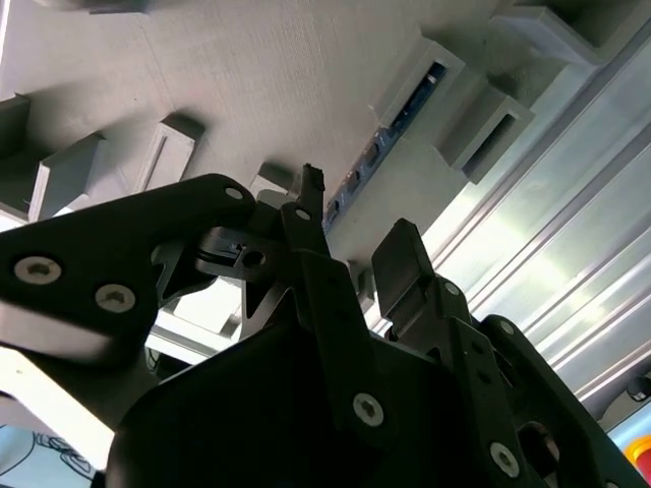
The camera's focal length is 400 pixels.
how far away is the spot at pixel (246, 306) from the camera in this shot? Roughly 0.111 metres from the viewpoint.
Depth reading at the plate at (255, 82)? The camera is 0.172 metres from the plate at (255, 82).
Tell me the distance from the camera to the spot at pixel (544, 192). I'd estimate 0.203 metres.
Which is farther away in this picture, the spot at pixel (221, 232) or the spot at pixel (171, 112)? The spot at pixel (171, 112) is farther.
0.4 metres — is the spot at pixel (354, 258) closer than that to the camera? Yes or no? yes
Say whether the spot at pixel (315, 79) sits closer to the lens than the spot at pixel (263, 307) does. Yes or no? no
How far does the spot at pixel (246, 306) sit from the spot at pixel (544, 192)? My estimate is 0.168 metres.
